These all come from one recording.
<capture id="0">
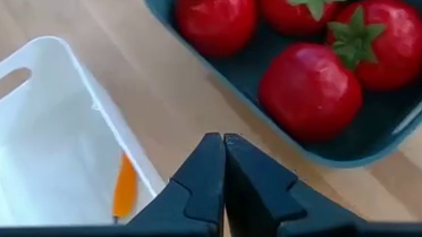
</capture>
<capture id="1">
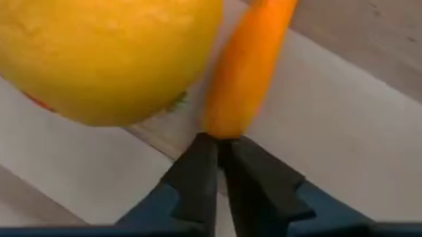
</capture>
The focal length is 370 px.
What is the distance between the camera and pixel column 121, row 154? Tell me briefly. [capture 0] Roughly 30.9 cm from the viewpoint.
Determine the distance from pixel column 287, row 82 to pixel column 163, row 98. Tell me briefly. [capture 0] About 12.0 cm, straight-line.
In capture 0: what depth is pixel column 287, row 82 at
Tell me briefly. Close to 24.6 cm.
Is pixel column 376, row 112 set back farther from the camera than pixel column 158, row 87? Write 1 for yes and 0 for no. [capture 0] 0
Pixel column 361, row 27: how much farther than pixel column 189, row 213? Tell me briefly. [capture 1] Roughly 3.6 cm.
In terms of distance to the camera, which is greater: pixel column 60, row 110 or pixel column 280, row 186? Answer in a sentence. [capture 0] Pixel column 60, row 110, it's more distant.
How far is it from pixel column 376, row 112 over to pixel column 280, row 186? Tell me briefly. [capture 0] 23.2 cm
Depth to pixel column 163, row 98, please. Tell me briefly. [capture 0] 32.3 cm.
